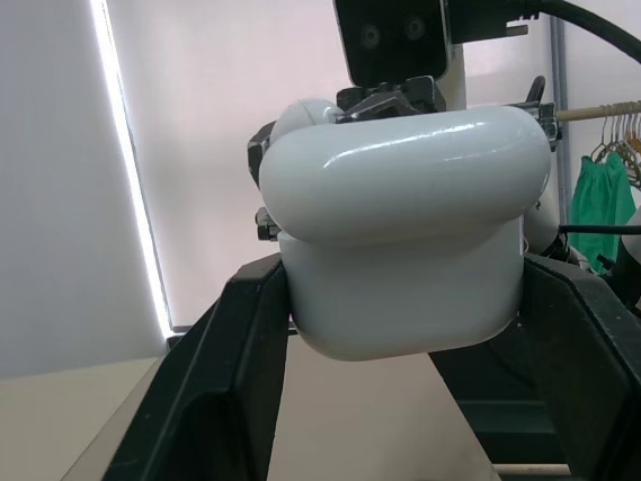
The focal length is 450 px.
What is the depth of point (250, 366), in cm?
6.5
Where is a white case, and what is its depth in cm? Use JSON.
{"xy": [406, 231], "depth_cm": 8.0}
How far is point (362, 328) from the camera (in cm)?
9.3
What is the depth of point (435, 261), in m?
0.09
